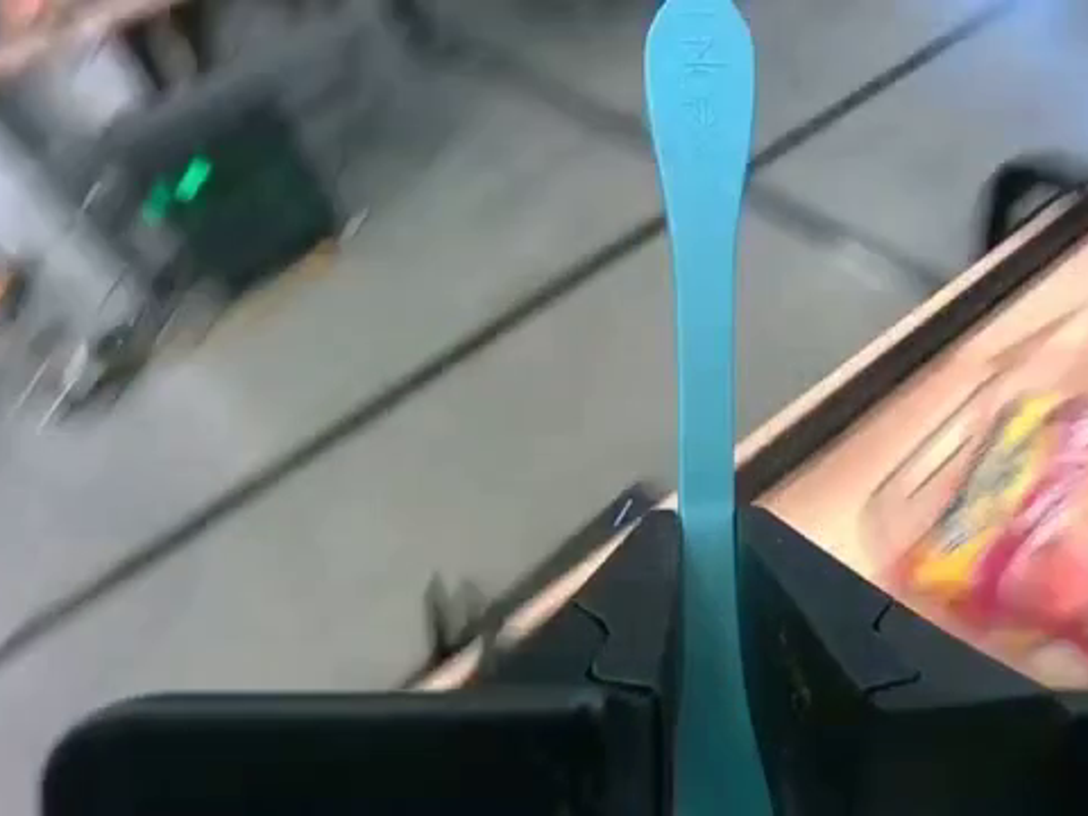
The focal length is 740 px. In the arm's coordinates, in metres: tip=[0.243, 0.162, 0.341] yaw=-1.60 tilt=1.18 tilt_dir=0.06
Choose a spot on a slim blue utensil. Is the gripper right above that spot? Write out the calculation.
Slim blue utensil: at (699, 273)
Going straight down, the gripper lands at: (714, 543)
Gap right in the picture ≈ 0.003 m
Gap up in the picture ≈ 0.029 m
Picture right, in the arm's axes = (cos(yaw), sin(yaw)) = (cos(-1.60), sin(-1.60)) = (-0.029, -1.000)
Picture up, in the arm's axes = (-sin(yaw), cos(yaw)) = (1.000, -0.029)
Move = gap right * picture right + gap up * picture up = 0.003 * (-0.029, -1.000) + 0.029 * (1.000, -0.029) = (0.029, -0.004) m
New position = tip + move = (0.243, 0.162) + (0.029, -0.004) = (0.272, 0.158) m
Distance to move = sqrt(0.029^2 + (-0.004)^2) = 0.029 m
Lined up (within 0.02 m)? 0.029 >= 0.02, so no
